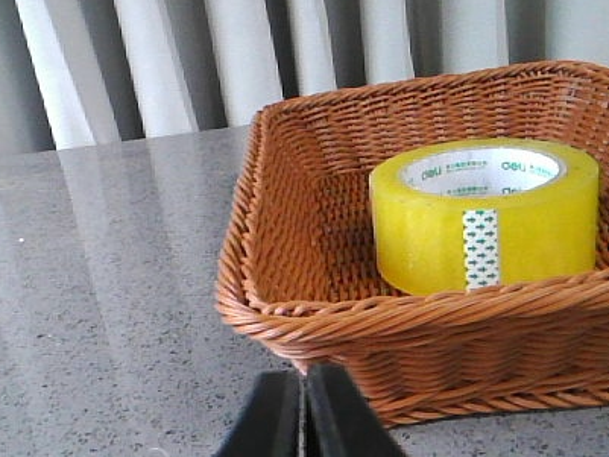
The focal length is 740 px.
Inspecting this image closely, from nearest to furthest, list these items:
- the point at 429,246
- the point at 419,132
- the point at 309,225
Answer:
1. the point at 429,246
2. the point at 309,225
3. the point at 419,132

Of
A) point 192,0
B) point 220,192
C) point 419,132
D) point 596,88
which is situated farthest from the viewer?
point 192,0

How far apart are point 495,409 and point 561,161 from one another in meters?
0.137

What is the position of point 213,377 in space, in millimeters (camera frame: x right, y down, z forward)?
(-42, 68, 341)

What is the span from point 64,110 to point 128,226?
271mm

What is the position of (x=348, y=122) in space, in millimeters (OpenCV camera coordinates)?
(32, -77, 539)

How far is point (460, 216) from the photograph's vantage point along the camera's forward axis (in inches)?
12.75

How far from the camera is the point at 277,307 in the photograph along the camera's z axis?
0.249 m

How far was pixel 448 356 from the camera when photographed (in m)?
0.260

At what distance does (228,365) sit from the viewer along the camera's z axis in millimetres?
348

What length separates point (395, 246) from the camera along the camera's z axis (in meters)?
0.357

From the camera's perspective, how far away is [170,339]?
0.377 m

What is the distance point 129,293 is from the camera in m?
0.434

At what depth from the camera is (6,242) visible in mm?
542

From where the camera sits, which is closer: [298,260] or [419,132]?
[298,260]

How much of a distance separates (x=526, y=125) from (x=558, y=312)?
32.1 centimetres

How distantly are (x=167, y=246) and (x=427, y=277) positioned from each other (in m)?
0.208

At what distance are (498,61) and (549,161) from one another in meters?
0.403

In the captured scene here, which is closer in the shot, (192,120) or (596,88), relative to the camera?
(596,88)

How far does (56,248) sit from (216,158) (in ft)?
0.606

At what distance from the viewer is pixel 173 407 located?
12.76 inches

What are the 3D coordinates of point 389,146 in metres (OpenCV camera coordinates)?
(0.062, -0.060, 0.540)
